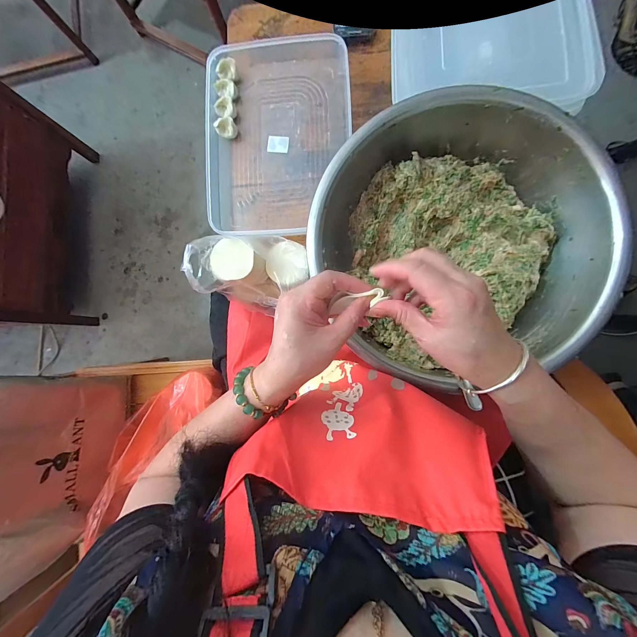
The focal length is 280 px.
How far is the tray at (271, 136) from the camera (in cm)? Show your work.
Edge pixels: (277, 38), (277, 235)
Physical size: about 35.8 cm
Size in pixels = 235 - 38 = 197 px
Depth = focal length * physical size / size in pixels = 280 * 35.8 / 197 = 50.9 cm
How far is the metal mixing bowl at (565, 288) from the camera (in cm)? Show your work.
Edge pixels: (306, 237), (633, 237)
Physical size: about 47.1 cm
Size in pixels = 633 - 306 = 327 px
Depth = focal length * physical size / size in pixels = 280 * 47.1 / 327 = 40.3 cm
